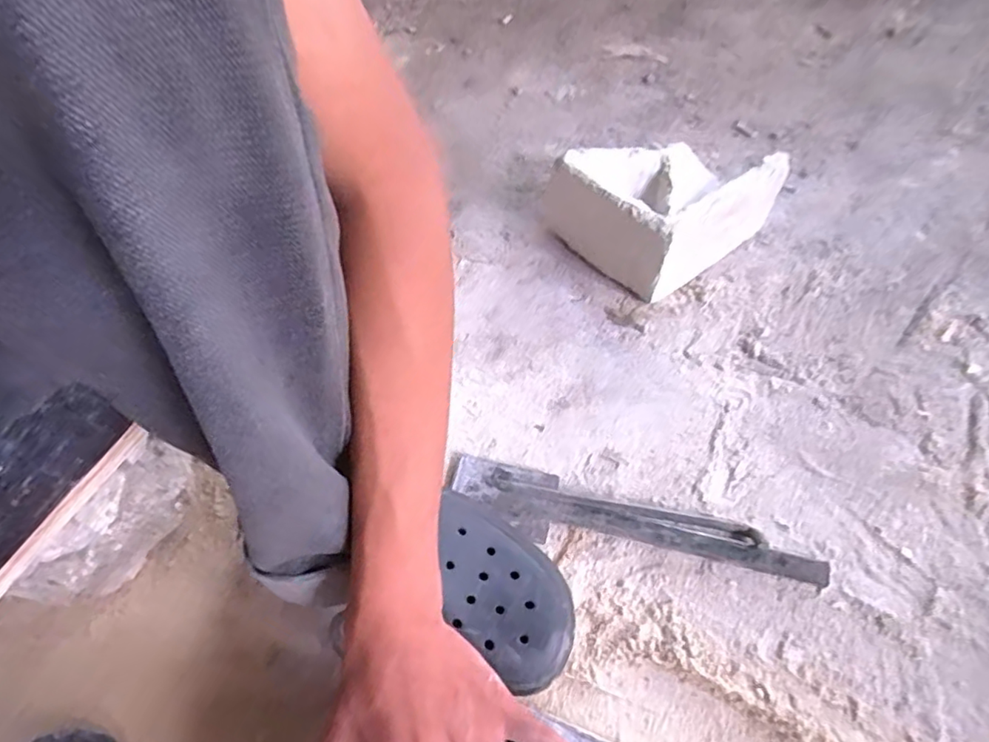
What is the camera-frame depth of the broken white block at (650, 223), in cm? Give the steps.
Edges: (541, 210), (770, 210)
Real span across the line of sight ≈ 26.6 cm
Span in the image = 770 - 541 = 229 px
Focal length ≈ 590 px
Depth = focal length × real span / span in the image = 590 × 26.6 / 229 = 68.5 cm
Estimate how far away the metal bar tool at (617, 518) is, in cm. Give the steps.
Edges: (448, 482), (830, 579)
Real span across the line of sight ≈ 34.5 cm
Span in the image = √((830 - 448)² + (579 - 482)²) = 394 px
Depth = focal length × real span / span in the image = 590 × 34.5 / 394 = 51.7 cm
